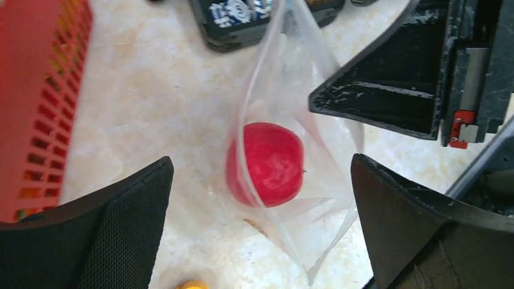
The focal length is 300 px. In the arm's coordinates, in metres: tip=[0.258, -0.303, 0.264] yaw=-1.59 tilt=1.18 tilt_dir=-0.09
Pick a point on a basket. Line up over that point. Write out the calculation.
Basket: at (27, 6)
Going straight down, the gripper lands at: (243, 183)
Error right in the picture ≈ -0.176 m
Error up in the picture ≈ 0.129 m
Picture right, in the arm's axes = (cos(yaw), sin(yaw)) = (cos(-1.59), sin(-1.59)) = (-0.019, -1.000)
Picture up, in the arm's axes = (-sin(yaw), cos(yaw)) = (1.000, -0.019)
Move = error right × picture right + error up × picture up = -0.176 × (-0.019, -1.000) + 0.129 × (1.000, -0.019) = (0.132, 0.174) m
Target = tip + move = (0.258, -0.303) + (0.132, 0.174) = (0.390, -0.129) m
Distance to move = √(0.132² + 0.174²) = 0.218 m
Lined up before the move (within 0.02 m)? 0.218 ≥ 0.02, so no
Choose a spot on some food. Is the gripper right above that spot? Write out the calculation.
Food: at (274, 148)
Going straight down, the gripper lands at: (243, 183)
Error right in the picture ≈ 0.027 m
Error up in the picture ≈ 0.031 m
Picture right, in the arm's axes = (cos(yaw), sin(yaw)) = (cos(-1.59), sin(-1.59)) = (-0.019, -1.000)
Picture up, in the arm's axes = (-sin(yaw), cos(yaw)) = (1.000, -0.019)
Move = error right × picture right + error up × picture up = 0.027 × (-0.019, -1.000) + 0.031 × (1.000, -0.019) = (0.030, -0.028) m
Target = tip + move = (0.258, -0.303) + (0.030, -0.028) = (0.288, -0.331) m
Distance to move = √(0.030² + (-0.028)²) = 0.041 m
Lined up (within 0.02 m)? 0.041 ≥ 0.02, so no
